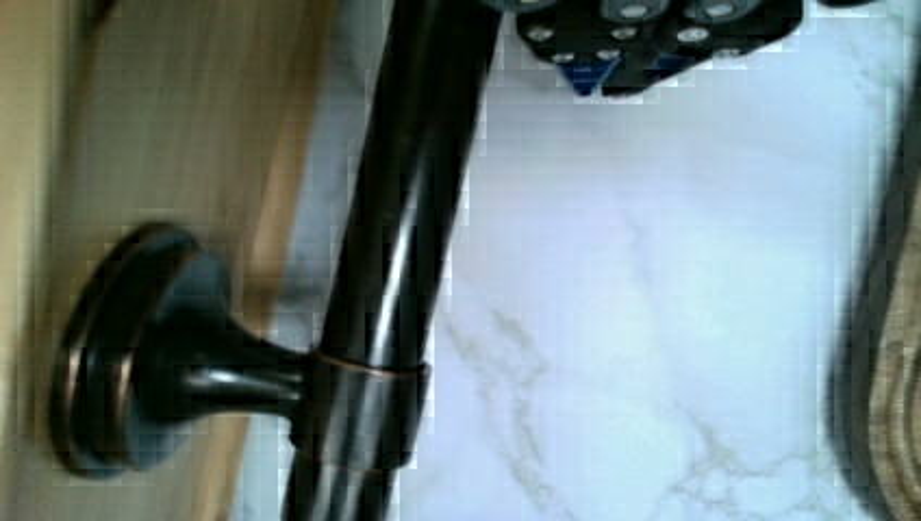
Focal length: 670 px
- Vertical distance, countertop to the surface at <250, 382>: 9 cm
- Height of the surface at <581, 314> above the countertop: 0 cm
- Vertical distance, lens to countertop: 22 cm
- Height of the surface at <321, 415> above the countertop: 9 cm
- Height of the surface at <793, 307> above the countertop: 0 cm
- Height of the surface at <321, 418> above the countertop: 9 cm
